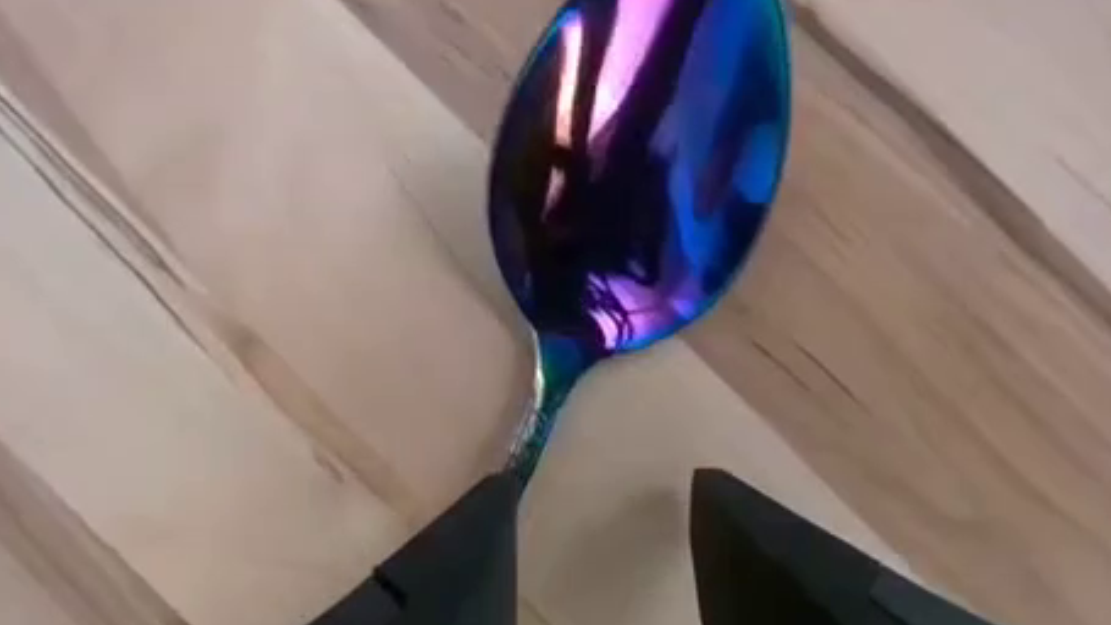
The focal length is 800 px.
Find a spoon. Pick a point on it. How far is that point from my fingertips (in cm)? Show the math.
Where the fingertips would meet: pixel (610, 506), depth ≈ 10.9 cm
Spoon: pixel (640, 137), depth ≈ 9.5 cm
Forward = object depth - fingertip depth = 9.5 - 10.9 = -1.4 cm
Right of the fingertips ≈ 0.2 cm
Down from the fingertips ≈ -4.6 cm
Total distance = sqrt(forward^2 + right^2 + down^2) = sqrt((-1.4)^2 + 0.2^2 + (-4.6)^2) = 4.8 cm
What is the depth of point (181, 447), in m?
0.121
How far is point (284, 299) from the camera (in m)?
0.115
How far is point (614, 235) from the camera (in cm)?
9.8
